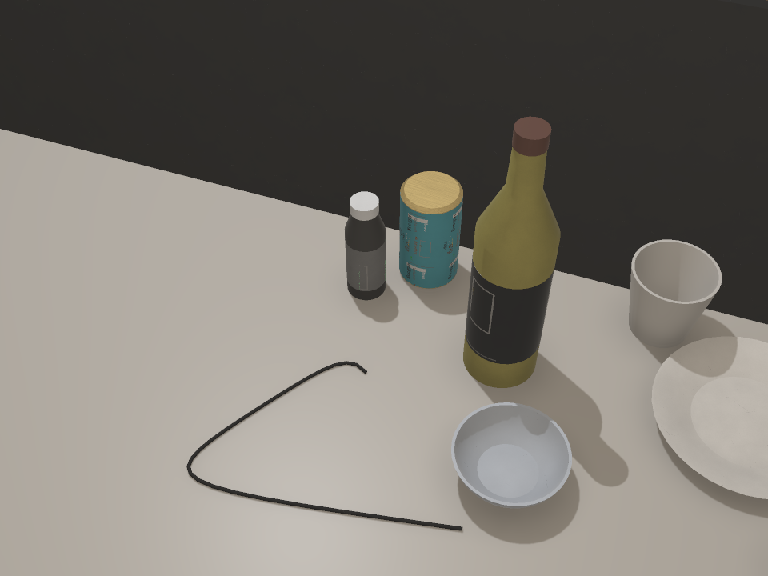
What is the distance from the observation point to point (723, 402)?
36.07 inches

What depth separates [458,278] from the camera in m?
1.036

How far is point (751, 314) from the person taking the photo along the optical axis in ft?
4.803

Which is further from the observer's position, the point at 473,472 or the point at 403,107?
the point at 403,107

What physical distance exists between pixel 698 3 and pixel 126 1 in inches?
34.31

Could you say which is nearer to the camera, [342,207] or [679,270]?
[679,270]

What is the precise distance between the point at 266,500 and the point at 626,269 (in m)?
0.849

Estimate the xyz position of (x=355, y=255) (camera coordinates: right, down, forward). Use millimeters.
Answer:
(-30, -34, 966)

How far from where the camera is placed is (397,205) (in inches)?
61.94

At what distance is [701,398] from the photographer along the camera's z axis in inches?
36.20

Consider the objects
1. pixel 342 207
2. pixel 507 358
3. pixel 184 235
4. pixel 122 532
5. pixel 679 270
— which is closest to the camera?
pixel 122 532

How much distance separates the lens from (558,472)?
845mm

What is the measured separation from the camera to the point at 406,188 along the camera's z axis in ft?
3.138

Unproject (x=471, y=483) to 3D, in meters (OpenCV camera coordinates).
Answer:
(0.081, 0.180, 0.843)

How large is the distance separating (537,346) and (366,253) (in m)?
0.201

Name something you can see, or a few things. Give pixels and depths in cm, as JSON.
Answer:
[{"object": "cup", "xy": [671, 281], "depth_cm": 98.2}, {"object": "bottle", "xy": [513, 266], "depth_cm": 80.2}]

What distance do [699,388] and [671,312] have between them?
3.39 inches

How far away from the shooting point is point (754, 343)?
0.948 metres
